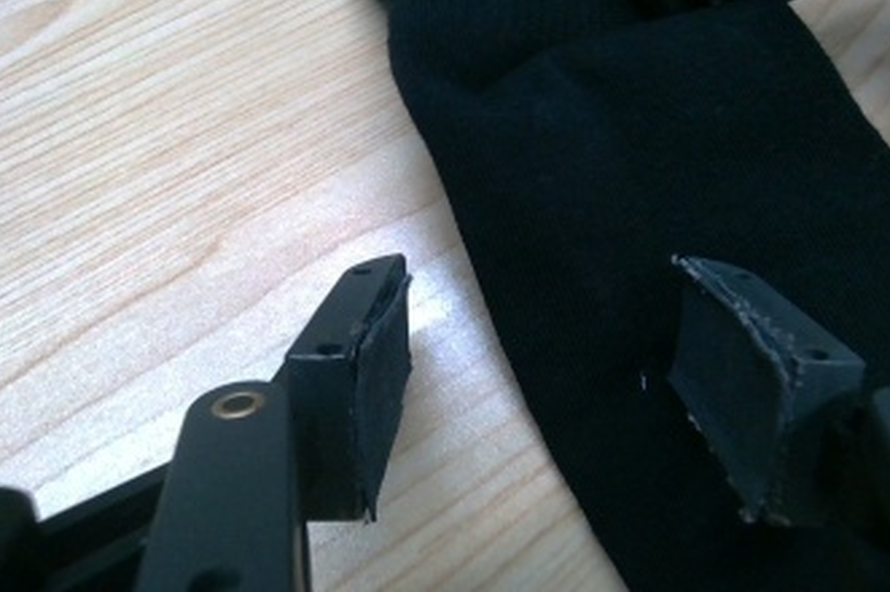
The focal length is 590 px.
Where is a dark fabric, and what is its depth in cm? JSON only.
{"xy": [638, 141], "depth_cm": 10.5}
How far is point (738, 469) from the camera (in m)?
0.074
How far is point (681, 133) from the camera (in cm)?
10.5
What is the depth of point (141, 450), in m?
0.101
